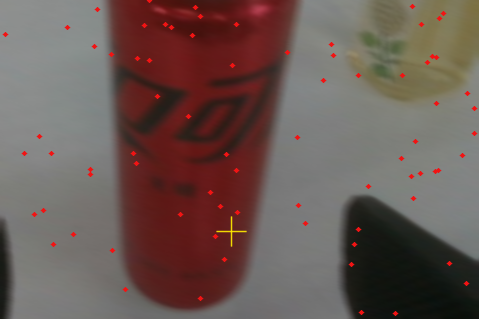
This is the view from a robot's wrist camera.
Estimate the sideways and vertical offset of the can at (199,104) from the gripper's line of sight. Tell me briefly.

Roughly 0.6 cm right and 1.2 cm up.

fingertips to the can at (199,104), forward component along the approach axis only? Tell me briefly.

Estimated 4.8 cm.

